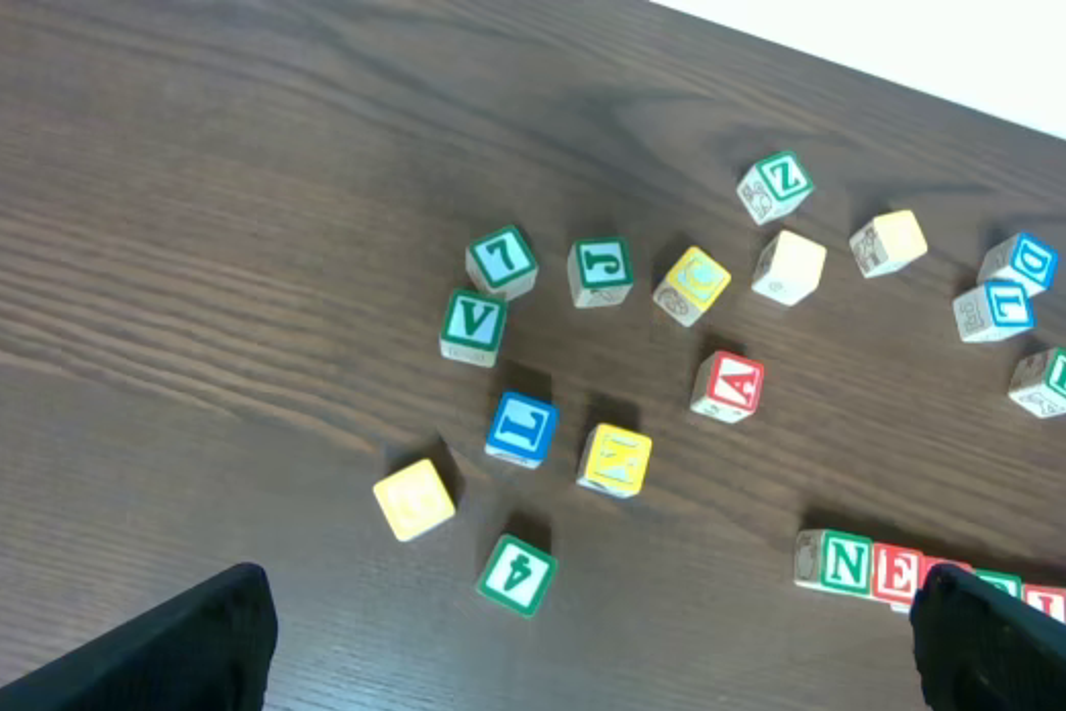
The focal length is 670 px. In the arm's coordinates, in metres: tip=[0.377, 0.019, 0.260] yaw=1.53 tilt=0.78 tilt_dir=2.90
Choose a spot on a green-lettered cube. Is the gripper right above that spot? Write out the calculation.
Green-lettered cube: pixel (517, 573)
Where the gripper would land: (489, 582)
Offset right in the picture ≈ 0.013 m
Offset up in the picture ≈ 0.005 m
Picture right, in the arm's axes = (cos(yaw), sin(yaw)) = (cos(1.53), sin(1.53)) = (0.041, 0.999)
Picture up, in the arm's axes = (-sin(yaw), cos(yaw)) = (-0.999, 0.041)
Move = offset right × picture right + offset up × picture up = 0.013 × (0.041, 0.999) + 0.005 × (-0.999, 0.041) = (-0.004, 0.013) m
Goal = tip + move = (0.377, 0.019) + (-0.004, 0.013) = (0.373, 0.032) m
Distance to move = √((-0.004)² + 0.013²) = 0.014 m
Lined up (within 0.02 m)? 0.014 < 0.02, so yes
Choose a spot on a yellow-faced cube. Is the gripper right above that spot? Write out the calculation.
Yellow-faced cube: pixel (413, 499)
Where the gripper would land: (489, 582)
Offset right in the picture ≈ -0.039 m
Offset up in the picture ≈ 0.038 m
Picture right, in the arm's axes = (cos(yaw), sin(yaw)) = (cos(1.53), sin(1.53)) = (0.041, 0.999)
Picture up, in the arm's axes = (-sin(yaw), cos(yaw)) = (-0.999, 0.041)
Move = offset right × picture right + offset up × picture up = -0.039 × (0.041, 0.999) + 0.038 × (-0.999, 0.041) = (-0.040, -0.037) m
Goal = tip + move = (0.377, 0.019) + (-0.040, -0.037) = (0.337, -0.018) m
Distance to move = √((-0.040)² + (-0.037)²) = 0.054 m
Lined up (within 0.02 m)? 0.054 ≥ 0.02, so no
